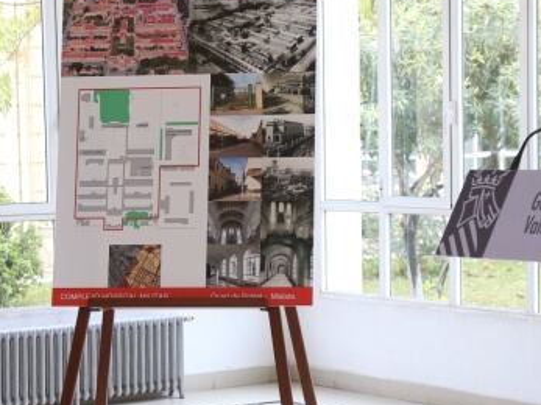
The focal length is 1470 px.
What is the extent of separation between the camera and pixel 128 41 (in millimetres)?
6000

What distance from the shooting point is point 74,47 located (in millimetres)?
6027

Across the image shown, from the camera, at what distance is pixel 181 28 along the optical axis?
5.97 m

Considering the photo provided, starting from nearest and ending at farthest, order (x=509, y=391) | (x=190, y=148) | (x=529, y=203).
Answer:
(x=529, y=203), (x=190, y=148), (x=509, y=391)

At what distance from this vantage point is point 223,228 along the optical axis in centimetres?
583

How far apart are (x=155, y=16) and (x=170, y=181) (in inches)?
27.2

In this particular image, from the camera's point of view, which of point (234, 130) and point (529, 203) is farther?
point (234, 130)

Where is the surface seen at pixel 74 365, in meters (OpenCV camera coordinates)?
(-0.78, 0.65, 5.86)

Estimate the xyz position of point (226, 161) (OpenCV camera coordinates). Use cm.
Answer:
(-17, -16, 587)

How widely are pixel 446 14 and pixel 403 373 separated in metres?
2.06

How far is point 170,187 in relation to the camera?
5848 mm

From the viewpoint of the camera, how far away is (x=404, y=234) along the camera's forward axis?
8591 mm

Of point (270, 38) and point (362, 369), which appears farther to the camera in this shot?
point (362, 369)

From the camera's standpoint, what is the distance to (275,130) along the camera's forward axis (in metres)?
5.89

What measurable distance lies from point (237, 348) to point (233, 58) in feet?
11.8

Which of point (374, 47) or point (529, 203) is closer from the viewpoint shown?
point (529, 203)

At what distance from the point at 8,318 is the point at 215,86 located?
9.64ft

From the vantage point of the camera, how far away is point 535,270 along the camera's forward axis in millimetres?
7727

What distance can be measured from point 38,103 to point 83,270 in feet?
9.37

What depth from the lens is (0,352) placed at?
804 cm

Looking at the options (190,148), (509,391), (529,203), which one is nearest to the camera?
(529,203)

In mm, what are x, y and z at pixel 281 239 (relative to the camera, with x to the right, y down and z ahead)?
(43, 145, 5835)

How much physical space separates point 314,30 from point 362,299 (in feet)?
10.5
